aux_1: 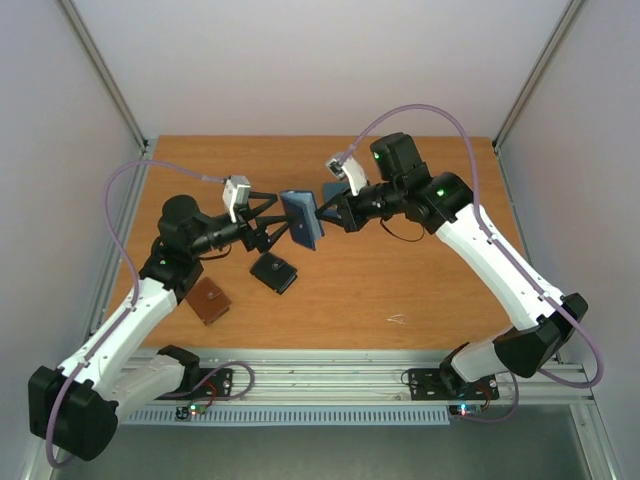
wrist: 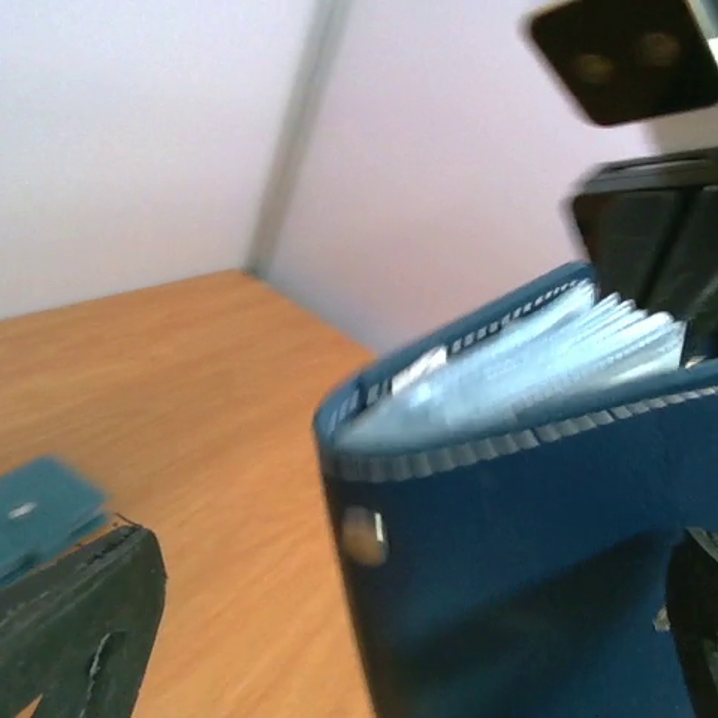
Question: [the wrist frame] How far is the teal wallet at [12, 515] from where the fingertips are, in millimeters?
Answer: about 416 millimetres

